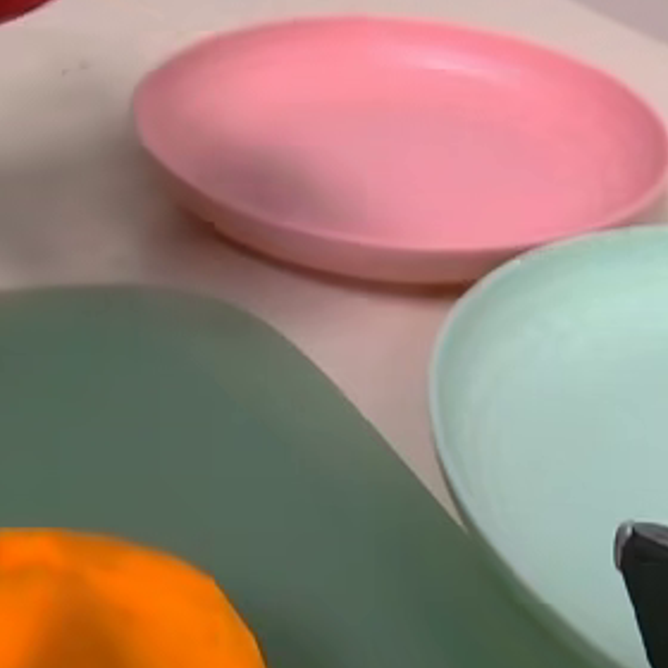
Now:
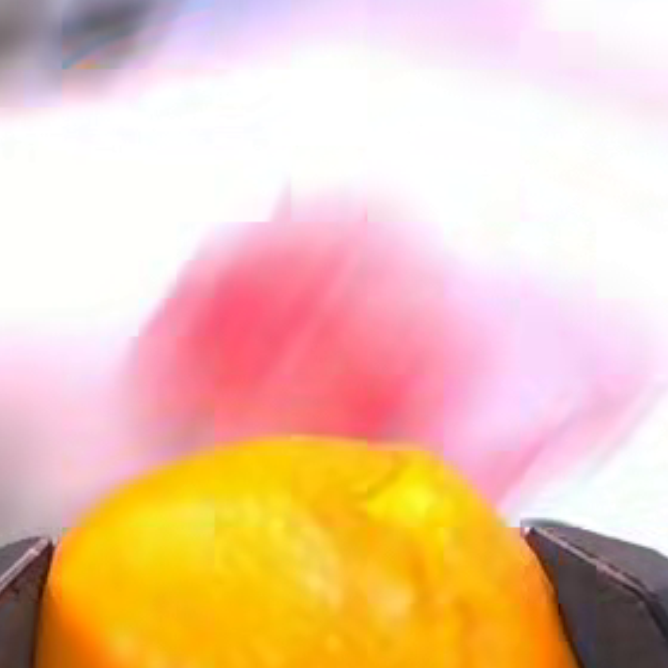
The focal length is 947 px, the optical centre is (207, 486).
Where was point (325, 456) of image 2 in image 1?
moved
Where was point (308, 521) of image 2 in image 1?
moved
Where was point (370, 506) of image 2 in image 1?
moved
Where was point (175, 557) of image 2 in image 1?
moved
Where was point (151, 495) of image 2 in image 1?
moved
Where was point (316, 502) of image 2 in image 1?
moved
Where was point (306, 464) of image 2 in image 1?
moved
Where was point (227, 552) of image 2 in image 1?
moved
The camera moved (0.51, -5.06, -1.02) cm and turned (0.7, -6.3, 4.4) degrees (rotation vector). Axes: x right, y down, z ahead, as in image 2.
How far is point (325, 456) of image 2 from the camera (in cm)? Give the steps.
Same point in image 1: it moved, so can't triangulate
Estimated depth ≈ 9.3 cm
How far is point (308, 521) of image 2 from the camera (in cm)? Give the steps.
Same point in image 1: it moved, so can't triangulate
Estimated depth ≈ 8.4 cm
